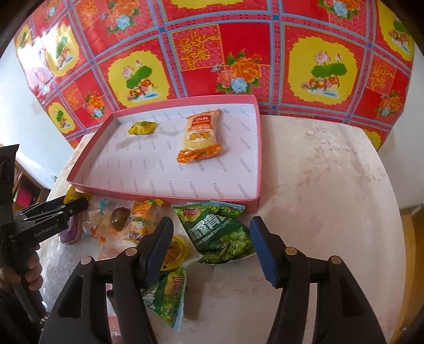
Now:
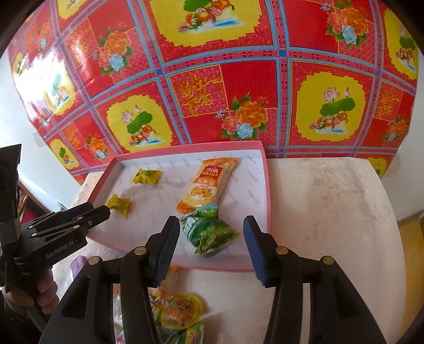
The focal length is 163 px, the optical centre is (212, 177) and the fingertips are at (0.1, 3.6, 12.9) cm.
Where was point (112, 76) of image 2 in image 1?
[117, 34]
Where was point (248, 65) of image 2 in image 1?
[244, 25]
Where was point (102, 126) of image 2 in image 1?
[102, 82]
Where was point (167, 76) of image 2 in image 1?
[169, 33]
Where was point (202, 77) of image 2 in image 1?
[201, 34]
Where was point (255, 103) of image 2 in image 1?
[249, 59]
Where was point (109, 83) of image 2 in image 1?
[113, 41]
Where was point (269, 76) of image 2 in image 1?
[263, 36]
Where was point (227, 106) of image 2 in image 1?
[223, 61]
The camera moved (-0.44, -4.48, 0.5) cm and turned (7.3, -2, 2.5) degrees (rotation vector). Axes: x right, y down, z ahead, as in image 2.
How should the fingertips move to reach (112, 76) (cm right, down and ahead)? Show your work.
In image 1: (117, 34)
Lens distortion: too large to triangulate
Depth ≈ 16.4 cm
Right of the camera ≈ -14.1 cm
Down from the camera ≈ -14.2 cm
Offset = (right, down, depth) − fingertips = (-14.1, -14.2, 16.4) − (0.1, 3.6, 12.9) = (-14.2, -17.8, 3.5) cm
Between the fingers? no
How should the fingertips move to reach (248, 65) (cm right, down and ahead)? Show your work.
In image 1: (244, 25)
Lens distortion: too large to triangulate
Depth ≈ 14.9 cm
Right of the camera ≈ 4.1 cm
Down from the camera ≈ -12.7 cm
Offset = (right, down, depth) − fingertips = (4.1, -12.7, 14.9) − (0.1, 3.6, 12.9) = (4.0, -16.3, 2.0) cm
Between the fingers? no
